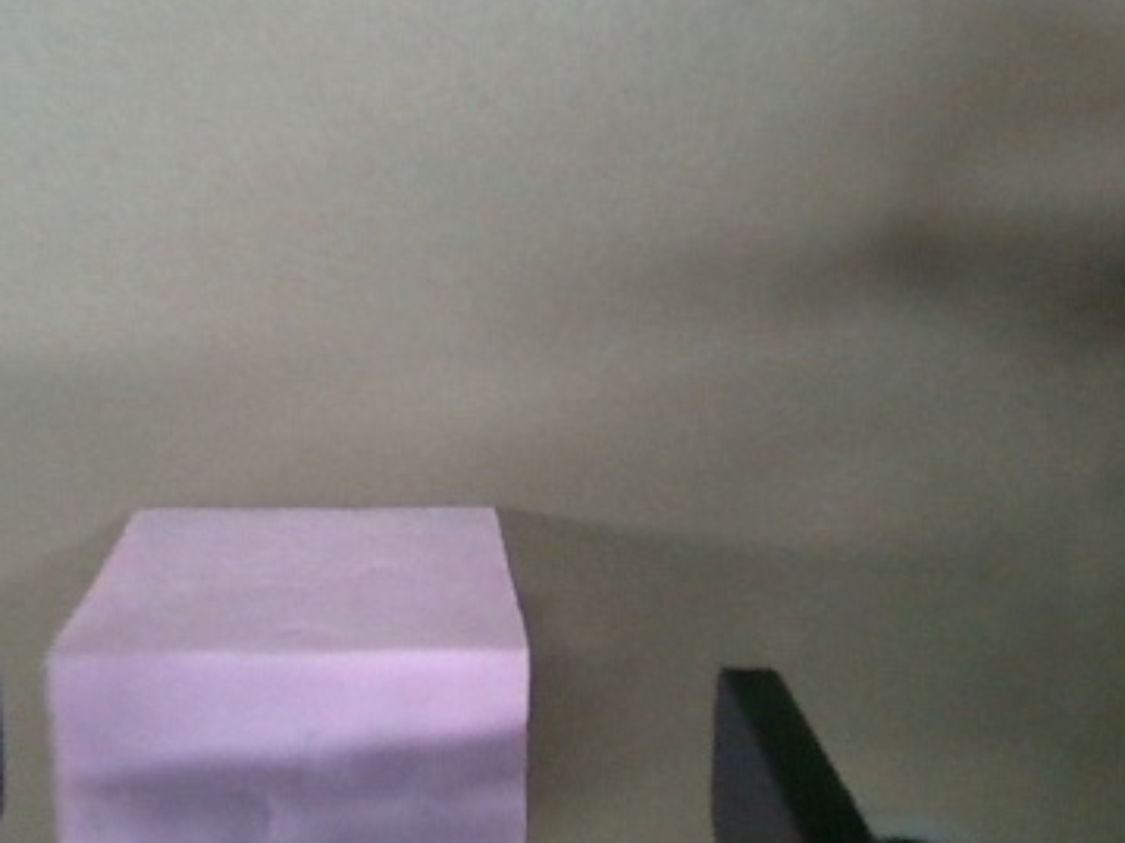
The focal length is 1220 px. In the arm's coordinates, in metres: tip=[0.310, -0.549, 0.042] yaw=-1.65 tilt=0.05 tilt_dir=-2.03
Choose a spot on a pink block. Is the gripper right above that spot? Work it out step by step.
Pink block: pixel (289, 687)
Going straight down, the gripper lands at: (359, 729)
Gap right in the picture: about -0.009 m
Gap up in the picture: about 0.009 m
Picture right, in the arm's axes = (cos(yaw), sin(yaw)) = (cos(-1.65), sin(-1.65)) = (-0.079, -0.997)
Picture up, in the arm's axes = (-sin(yaw), cos(yaw)) = (0.997, -0.079)
Move = gap right * picture right + gap up * picture up = -0.009 * (-0.079, -0.997) + 0.009 * (0.997, -0.079) = (0.010, 0.008) m
Target = tip + move = (0.310, -0.549) + (0.010, 0.008) = (0.320, -0.541) m
Distance to move = sqrt(0.010^2 + 0.008^2) = 0.013 m
Lined up (within 0.02 m)? 0.013 < 0.02, so yes
